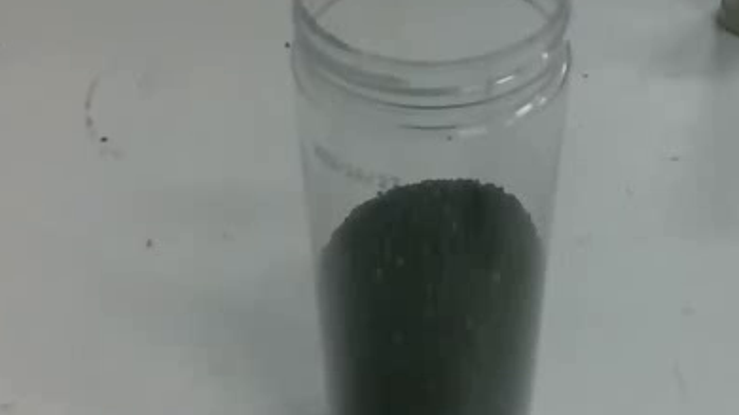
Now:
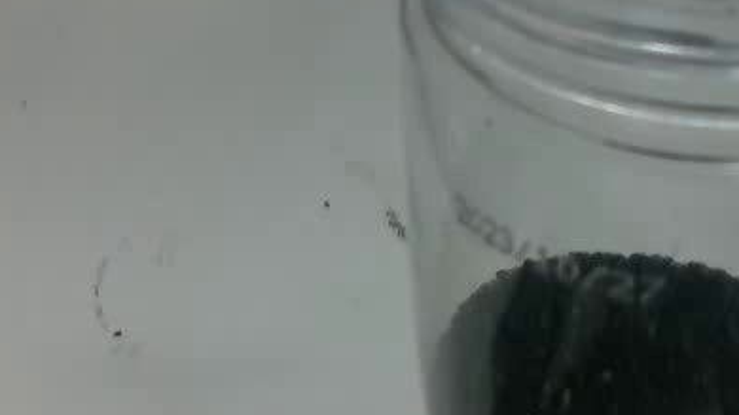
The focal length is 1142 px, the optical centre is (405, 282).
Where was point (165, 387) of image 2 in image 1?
[141, 183]
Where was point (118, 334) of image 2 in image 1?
[104, 140]
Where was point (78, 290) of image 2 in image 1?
[71, 105]
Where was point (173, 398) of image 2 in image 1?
[147, 192]
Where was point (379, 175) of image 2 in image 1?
hidden
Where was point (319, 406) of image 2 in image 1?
[267, 203]
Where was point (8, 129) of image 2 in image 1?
out of view
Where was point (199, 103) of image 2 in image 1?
out of view
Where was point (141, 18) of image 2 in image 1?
out of view
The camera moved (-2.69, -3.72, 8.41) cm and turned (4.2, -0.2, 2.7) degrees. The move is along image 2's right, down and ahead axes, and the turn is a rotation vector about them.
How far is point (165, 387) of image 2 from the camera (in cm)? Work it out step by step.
Same point in image 1: (141, 183)
Lens distortion: small
Corrected for the turn = (141, 183) rotated by (-4.2, 0.2, -2.7) degrees = (144, 279)
Parallax in y = 279 − 387 = -108 px
Pixels from centre = 279 − 282 = -3 px
Depth = (focal length × move down − pixels from centre × move ahead) / parallax = (1142 × (-3.72) − (-3) × 8.41) / (-108) = (-4248.24 − (-25.23)) / (-108) = -4223.01 / (-108) = 39.1 cm
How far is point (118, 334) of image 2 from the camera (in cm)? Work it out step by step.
Same point in image 1: (104, 140)
Lens distortion: small
Corrected for the turn = (104, 140) rotated by (-4.2, 0.2, -2.7) degrees = (106, 239)
Parallax in y = 239 − 334 = -95 px
Pixels from centre = 239 − 282 = -43 px
Depth = (focal length × move down − pixels from centre × move ahead) / parallax = (1142 × (-3.72) − (-43) × 8.41) / (-95) = (-4248.24 − (-361.63)) / (-95) = -3886.61 / (-95) = 40.9 cm
